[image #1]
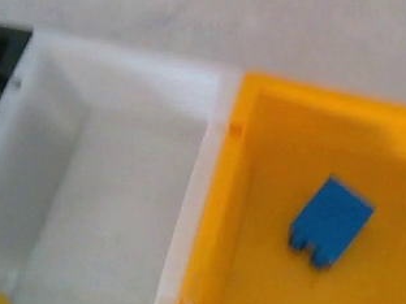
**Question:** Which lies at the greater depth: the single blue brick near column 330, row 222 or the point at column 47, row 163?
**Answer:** point at column 47, row 163

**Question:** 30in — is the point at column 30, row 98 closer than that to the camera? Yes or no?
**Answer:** Yes

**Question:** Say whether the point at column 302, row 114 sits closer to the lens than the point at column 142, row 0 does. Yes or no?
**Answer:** Yes

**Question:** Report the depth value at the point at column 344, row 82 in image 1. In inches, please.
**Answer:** 13.6

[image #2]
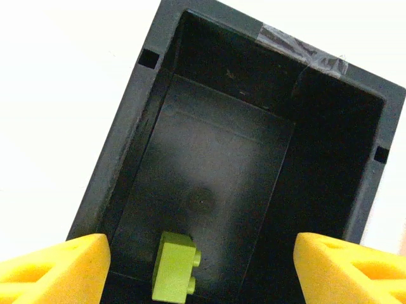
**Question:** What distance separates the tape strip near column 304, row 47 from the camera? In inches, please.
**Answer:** 4.3

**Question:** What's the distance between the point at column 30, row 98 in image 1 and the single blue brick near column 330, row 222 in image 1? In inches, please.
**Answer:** 7.0

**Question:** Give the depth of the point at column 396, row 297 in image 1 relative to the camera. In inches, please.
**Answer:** 11.4

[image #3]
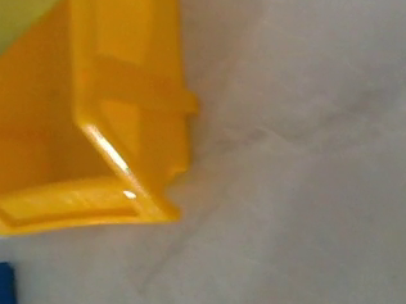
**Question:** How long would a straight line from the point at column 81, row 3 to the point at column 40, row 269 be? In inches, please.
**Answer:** 7.2

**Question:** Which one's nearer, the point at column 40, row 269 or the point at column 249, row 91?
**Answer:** point at column 249, row 91

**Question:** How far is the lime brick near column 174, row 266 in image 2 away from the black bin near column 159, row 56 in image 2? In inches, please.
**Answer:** 4.4

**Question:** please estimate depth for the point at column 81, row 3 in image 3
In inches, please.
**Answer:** 7.8

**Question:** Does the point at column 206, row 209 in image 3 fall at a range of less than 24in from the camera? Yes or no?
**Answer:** Yes

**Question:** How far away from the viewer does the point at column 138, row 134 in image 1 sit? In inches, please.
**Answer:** 13.7

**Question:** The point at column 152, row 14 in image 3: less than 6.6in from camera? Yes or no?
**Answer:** No

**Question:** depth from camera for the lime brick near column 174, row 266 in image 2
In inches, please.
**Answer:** 5.6

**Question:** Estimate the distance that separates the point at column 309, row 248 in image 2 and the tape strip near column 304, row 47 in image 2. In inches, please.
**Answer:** 3.3

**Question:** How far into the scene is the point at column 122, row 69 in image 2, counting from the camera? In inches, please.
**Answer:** 6.8

